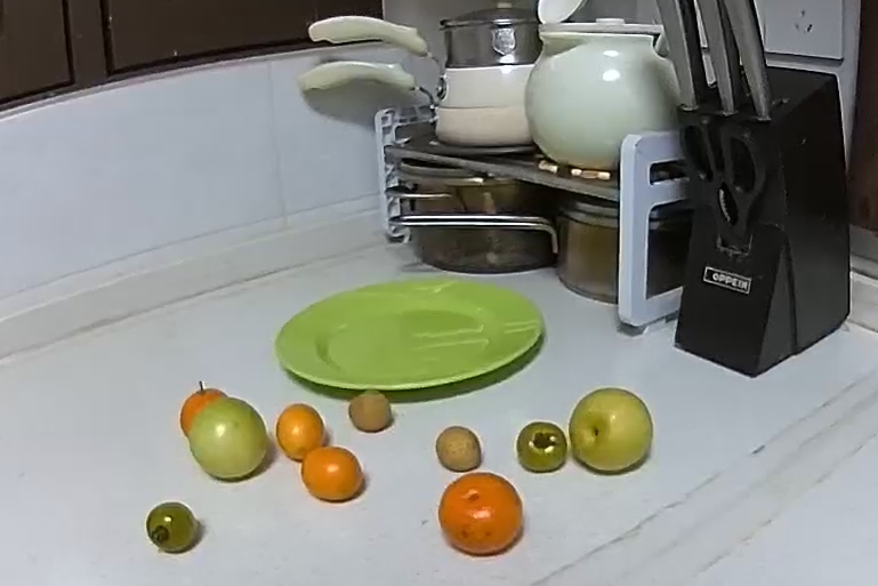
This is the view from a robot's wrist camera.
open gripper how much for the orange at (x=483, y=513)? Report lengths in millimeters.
Approx. 43 mm.
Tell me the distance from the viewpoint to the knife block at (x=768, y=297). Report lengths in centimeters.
Approx. 49.3 cm.
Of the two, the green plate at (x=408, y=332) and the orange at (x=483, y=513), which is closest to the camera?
The orange.
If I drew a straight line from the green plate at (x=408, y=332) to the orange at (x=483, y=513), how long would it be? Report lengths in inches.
Approx. 11.6 in.
